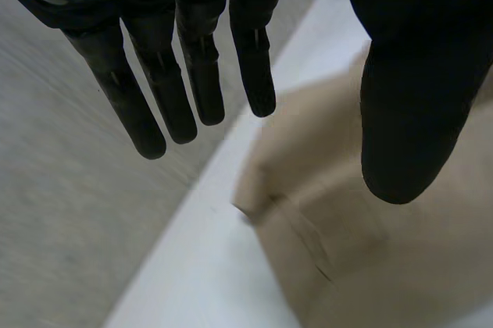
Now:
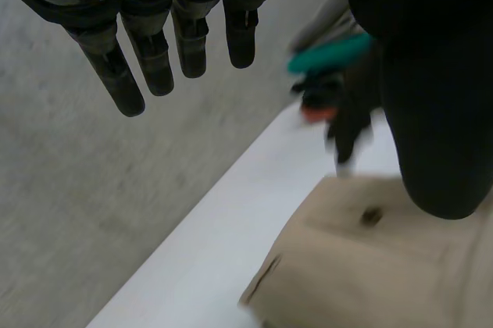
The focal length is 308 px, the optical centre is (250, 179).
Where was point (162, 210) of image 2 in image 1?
[203, 132]
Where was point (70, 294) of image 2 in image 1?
[124, 229]
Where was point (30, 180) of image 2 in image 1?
[53, 108]
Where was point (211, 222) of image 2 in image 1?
[263, 122]
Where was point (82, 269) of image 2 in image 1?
[131, 202]
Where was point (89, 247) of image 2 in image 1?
[133, 178]
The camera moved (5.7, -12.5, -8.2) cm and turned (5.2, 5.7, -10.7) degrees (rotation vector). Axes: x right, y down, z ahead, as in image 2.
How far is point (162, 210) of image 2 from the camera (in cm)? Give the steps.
Match in image 1: (203, 132)
Lens distortion: small
Without the rotation = (203, 132) rotated by (-5.2, -5.7, 10.7) degrees = (179, 149)
Shift in y = 149 - 210 = -61 px
Pixels from centre = 149 - 179 = -30 px
Depth = (focal length · move down - pixels from centre · move ahead) / shift = (308 · (-12.5) - (-30) · (-8.2)) / (-61) = (-3850 - 246) / (-61) = -4096 / (-61) = 67.1 cm
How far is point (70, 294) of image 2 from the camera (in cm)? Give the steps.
Match in image 1: (124, 229)
Lens distortion: small
Without the rotation = (124, 229) rotated by (-5.2, -5.7, 10.7) degrees = (74, 232)
Shift in y = 232 - 294 = -62 px
Pixels from centre = 232 - 179 = 53 px
Depth = (focal length · move down - pixels from centre · move ahead) / shift = (308 · (-12.5) - 53 · (-8.2)) / (-62) = (-3850 - (-434.6)) / (-62) = -3415.4 / (-62) = 55.1 cm
